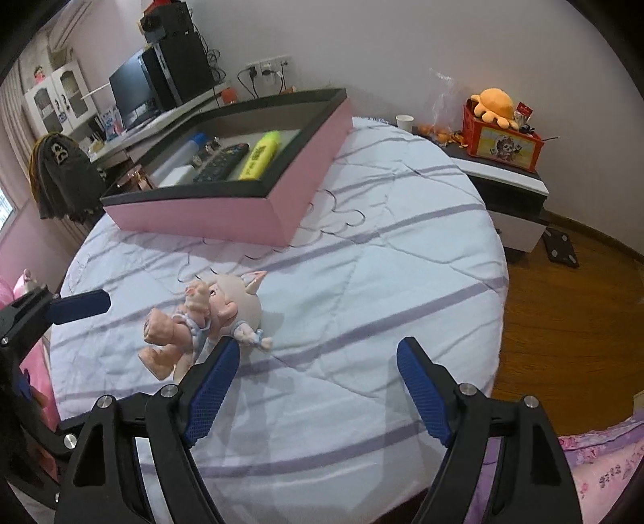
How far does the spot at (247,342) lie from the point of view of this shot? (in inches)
4.8 in

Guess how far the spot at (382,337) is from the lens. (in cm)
12.9 cm

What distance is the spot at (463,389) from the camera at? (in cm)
6.9 cm

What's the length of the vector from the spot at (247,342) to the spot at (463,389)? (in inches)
4.0 in

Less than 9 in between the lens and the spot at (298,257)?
yep

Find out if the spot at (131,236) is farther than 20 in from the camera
nope

